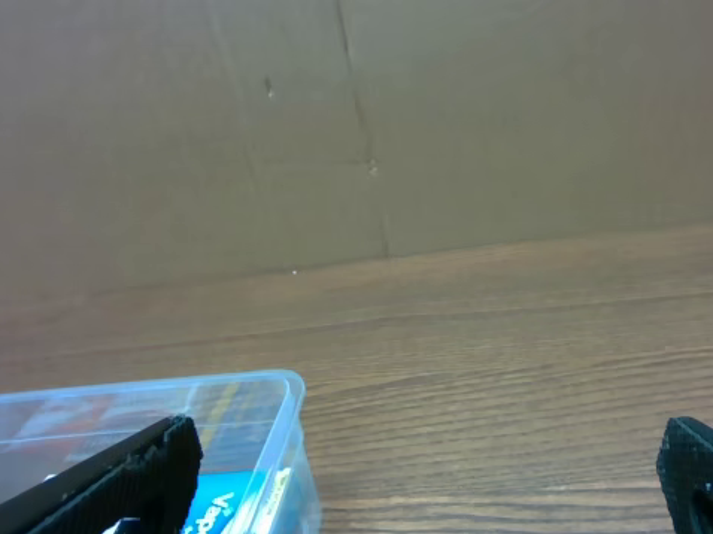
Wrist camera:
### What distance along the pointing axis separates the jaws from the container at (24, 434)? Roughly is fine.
About 16 centimetres along the axis.

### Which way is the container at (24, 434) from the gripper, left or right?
Left, judging by the image.

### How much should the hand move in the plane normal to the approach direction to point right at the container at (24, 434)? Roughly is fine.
The gripper should go 25 centimetres to the left and 15 centimetres down.

